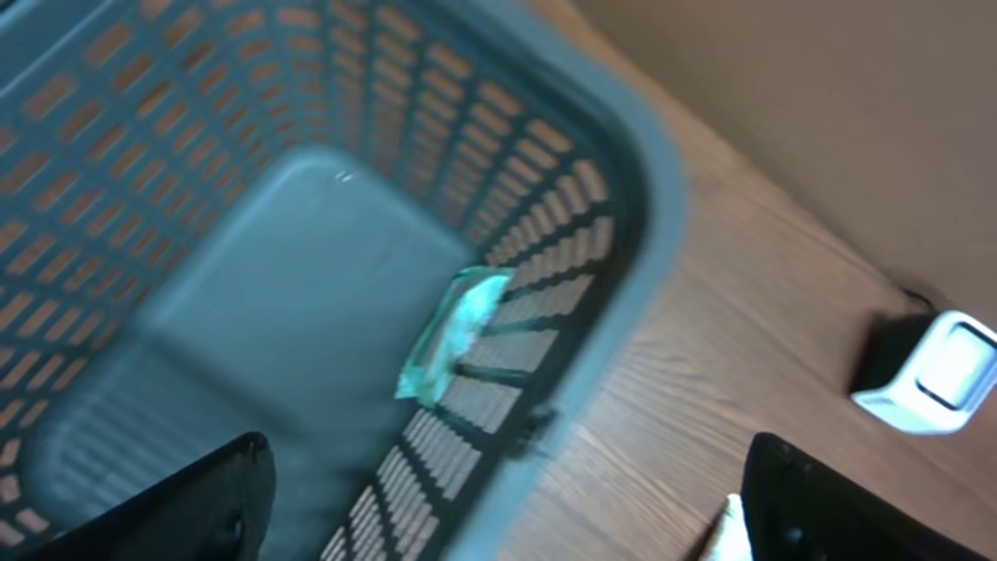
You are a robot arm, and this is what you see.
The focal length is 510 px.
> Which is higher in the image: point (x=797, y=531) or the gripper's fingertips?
the gripper's fingertips
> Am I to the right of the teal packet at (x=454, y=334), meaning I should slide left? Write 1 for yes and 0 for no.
1
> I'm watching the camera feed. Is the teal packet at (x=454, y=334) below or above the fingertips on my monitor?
above
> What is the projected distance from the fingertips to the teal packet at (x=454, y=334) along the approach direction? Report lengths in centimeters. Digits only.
27.3
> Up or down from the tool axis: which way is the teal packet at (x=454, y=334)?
down
